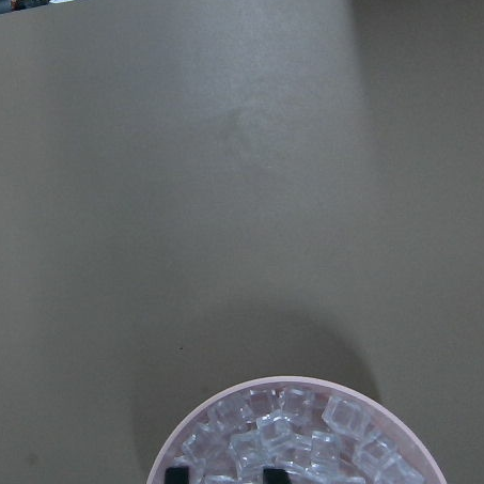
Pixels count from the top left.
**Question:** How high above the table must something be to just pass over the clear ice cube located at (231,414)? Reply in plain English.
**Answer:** It reaches 80 mm.

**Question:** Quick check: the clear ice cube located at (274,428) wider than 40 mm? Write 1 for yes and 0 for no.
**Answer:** 0

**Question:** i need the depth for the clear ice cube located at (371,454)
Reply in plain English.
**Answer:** Roughly 341 mm.

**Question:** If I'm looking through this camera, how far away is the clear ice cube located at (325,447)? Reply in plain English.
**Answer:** Depth: 351 mm.

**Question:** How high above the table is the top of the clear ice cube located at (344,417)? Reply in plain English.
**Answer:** Its top is 76 mm up.

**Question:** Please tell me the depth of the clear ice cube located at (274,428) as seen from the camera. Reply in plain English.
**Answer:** I'd estimate 356 mm.

